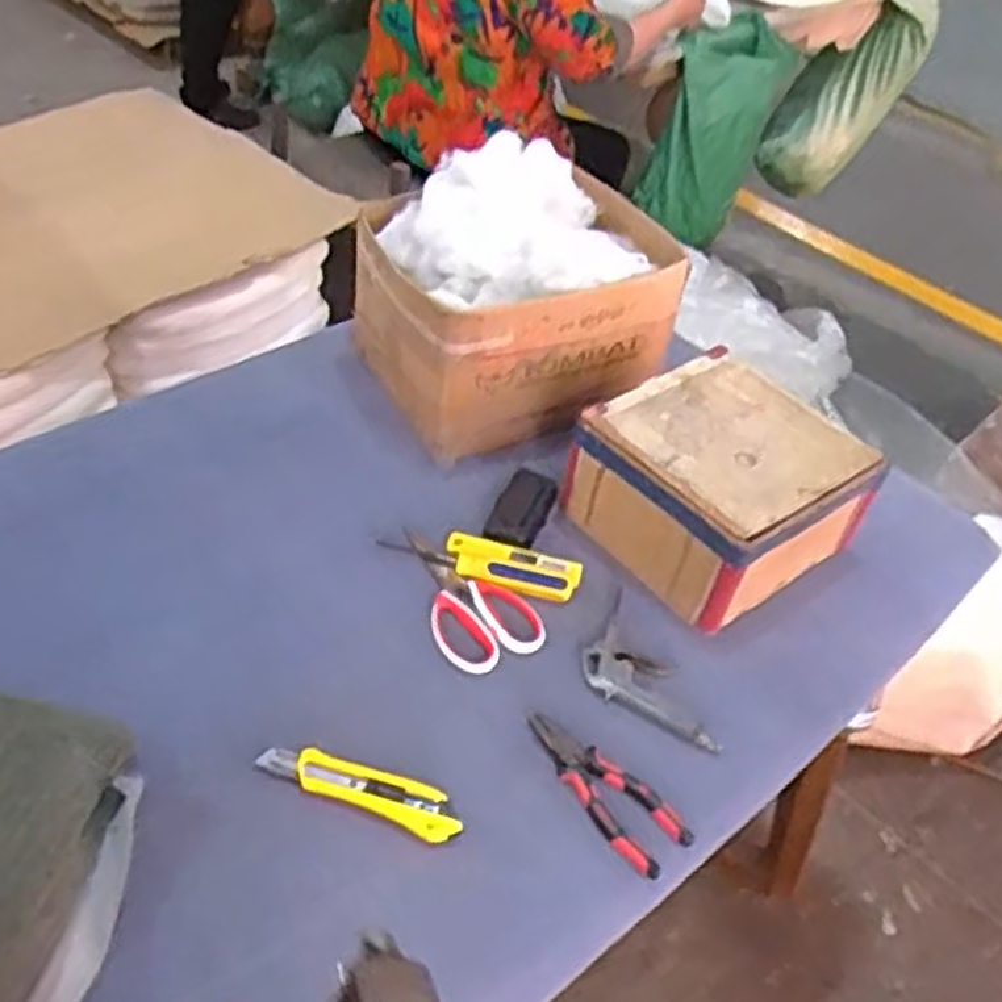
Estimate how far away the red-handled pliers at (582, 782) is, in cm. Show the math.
Edge pixels: (529, 714), (691, 843)
Real size across the view ~ 17.1 cm
Size in pixels = sqrt((691 - 529)**2 + (843 - 714)**2) = 207 px
Focal length ~ 990 px
Distance = focal length * real size / size in pixels = 990 * 17.1 / 207 = 81.8 cm
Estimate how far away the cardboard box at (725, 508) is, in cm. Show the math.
Edge pixels: (593, 406), (793, 582)
Real size across the view ~ 26.9 cm
Size in pixels = sqrt((793 - 593)**2 + (582 - 406)**2) = 266 px
Distance = focal length * real size / size in pixels = 990 * 26.9 / 266 = 100.1 cm
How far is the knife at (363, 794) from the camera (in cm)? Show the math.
Edge pixels: (265, 749), (461, 831)
Real size across the view ~ 17.1 cm
Size in pixels = sqrt((461 - 265)**2 + (831 - 749)**2) = 212 px
Distance = focal length * real size / size in pixels = 990 * 17.1 / 212 = 79.9 cm
